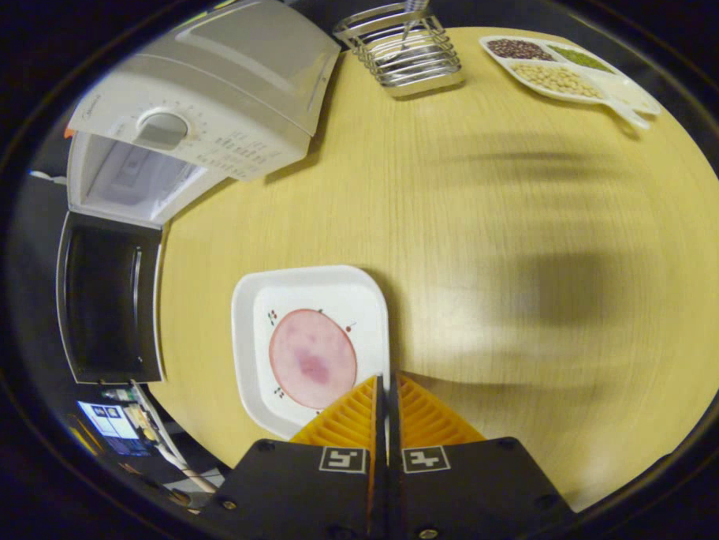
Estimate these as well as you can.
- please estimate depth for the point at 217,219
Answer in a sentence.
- As far as I can tell, the point at 217,219 is 283 millimetres from the camera.
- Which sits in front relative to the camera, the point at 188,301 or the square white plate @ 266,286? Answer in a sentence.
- In this photo, of the point at 188,301 and the square white plate @ 266,286, the one closer to the camera is the square white plate @ 266,286.
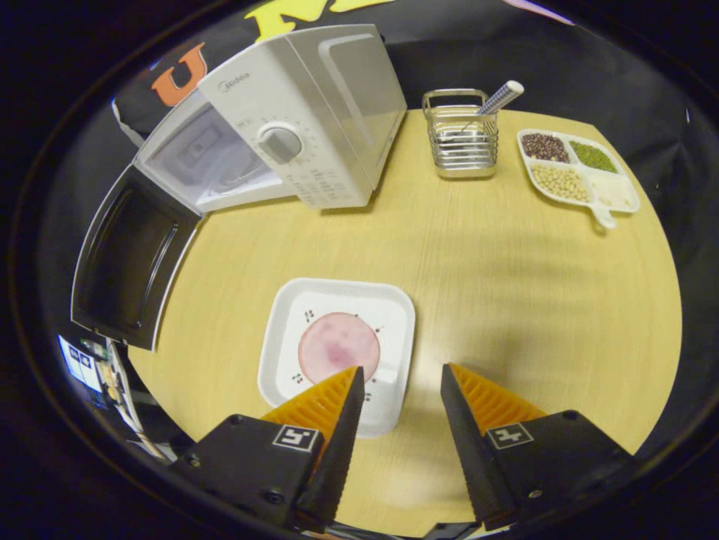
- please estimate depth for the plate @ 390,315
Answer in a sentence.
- As far as I can tell, the plate @ 390,315 is 210 millimetres from the camera.
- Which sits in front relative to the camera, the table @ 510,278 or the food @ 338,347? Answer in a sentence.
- In this photo, of the table @ 510,278 and the food @ 338,347, the one closer to the camera is the table.
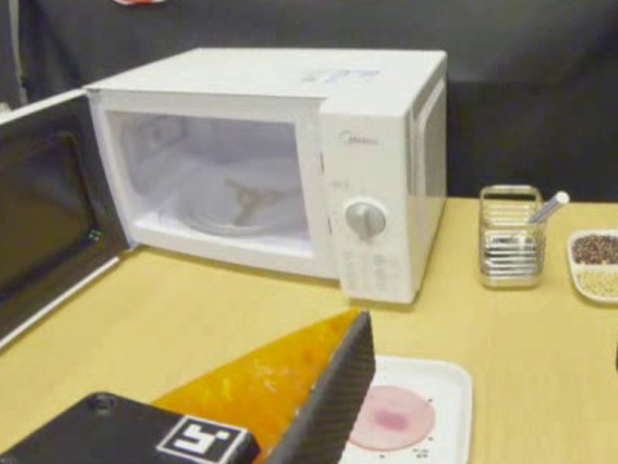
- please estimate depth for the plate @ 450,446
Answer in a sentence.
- As far as I can tell, the plate @ 450,446 is 370 millimetres from the camera.
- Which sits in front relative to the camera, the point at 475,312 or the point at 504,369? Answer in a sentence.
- In this photo, of the point at 475,312 and the point at 504,369, the one closer to the camera is the point at 504,369.
